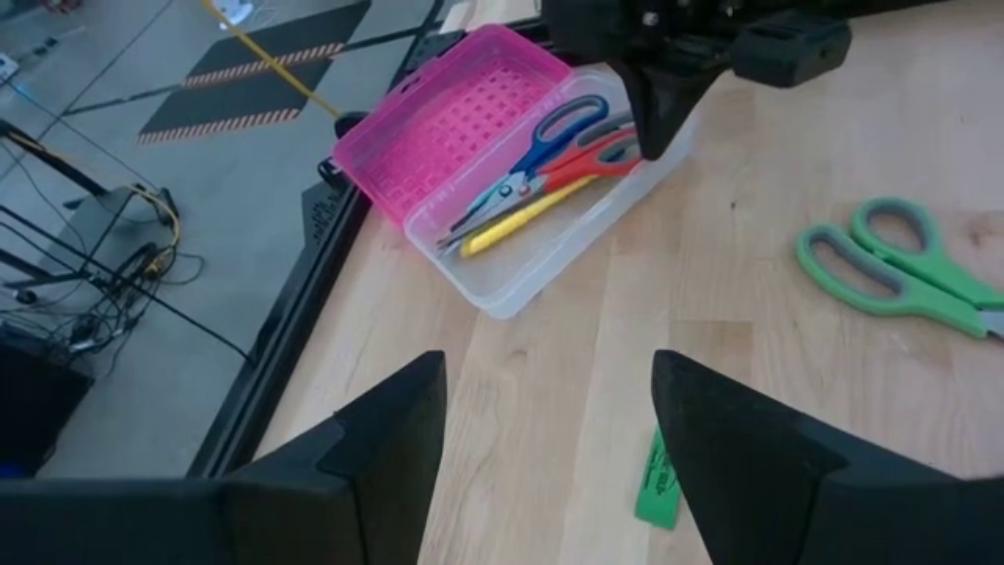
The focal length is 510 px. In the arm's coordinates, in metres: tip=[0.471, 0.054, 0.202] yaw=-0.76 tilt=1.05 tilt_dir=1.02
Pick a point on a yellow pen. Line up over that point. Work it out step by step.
Yellow pen: at (526, 218)
Spot straight below the gripper: (664, 553)
Error right in the image ≈ -0.061 m
Error up in the image ≈ 0.243 m
Image right, in the arm's axes = (cos(yaw), sin(yaw)) = (cos(-0.76), sin(-0.76)) = (0.725, -0.689)
Image up, in the arm's axes = (-sin(yaw), cos(yaw)) = (0.689, 0.725)
Move = error right · image right + error up · image up = -0.061 · (0.725, -0.689) + 0.243 · (0.689, 0.725) = (0.123, 0.218) m
Target = tip + move = (0.471, 0.054) + (0.123, 0.218) = (0.594, 0.272) m
Distance to move = √(0.123² + 0.218²) = 0.250 m
Already lined up (within 0.02 m)? 0.250 ≥ 0.02, so no
